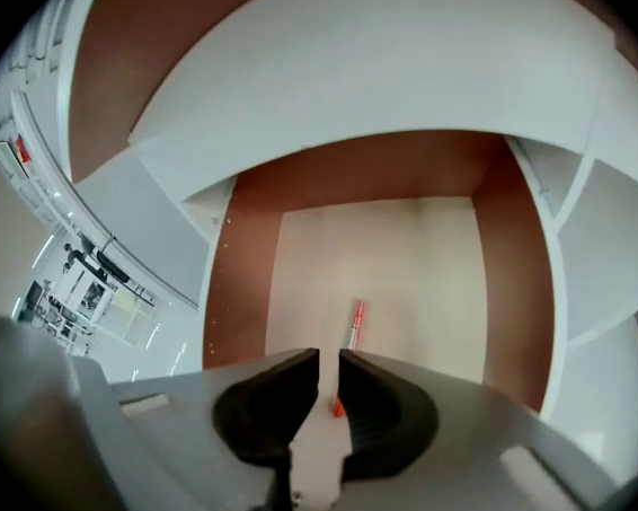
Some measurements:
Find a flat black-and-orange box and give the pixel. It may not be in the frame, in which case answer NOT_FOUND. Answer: NOT_FOUND
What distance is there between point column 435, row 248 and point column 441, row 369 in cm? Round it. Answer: 14 cm
